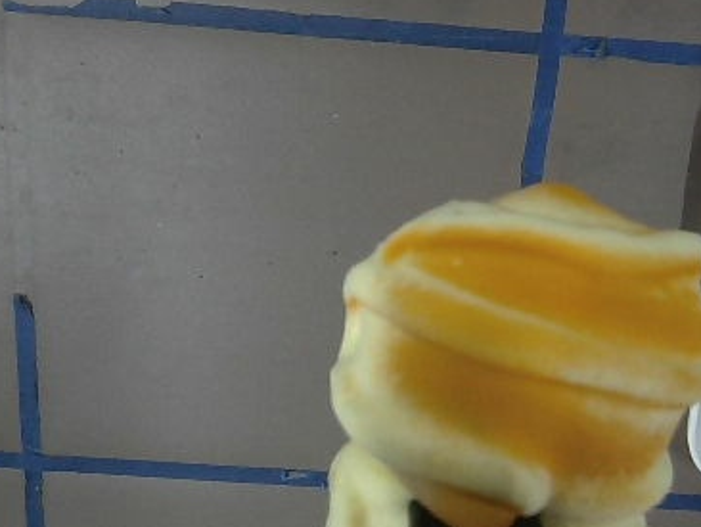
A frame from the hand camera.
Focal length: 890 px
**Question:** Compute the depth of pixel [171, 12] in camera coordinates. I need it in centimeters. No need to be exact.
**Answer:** Close to 40 centimeters.

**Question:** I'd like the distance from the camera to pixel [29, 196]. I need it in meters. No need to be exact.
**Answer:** 0.43 meters, roughly.

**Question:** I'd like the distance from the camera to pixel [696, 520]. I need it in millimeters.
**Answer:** Around 473 millimeters.

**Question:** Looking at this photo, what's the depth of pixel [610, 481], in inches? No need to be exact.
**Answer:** Its depth is about 6 inches.

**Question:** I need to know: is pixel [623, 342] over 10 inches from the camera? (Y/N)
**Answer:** N

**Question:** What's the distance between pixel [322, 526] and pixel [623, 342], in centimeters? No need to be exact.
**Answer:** Close to 36 centimeters.

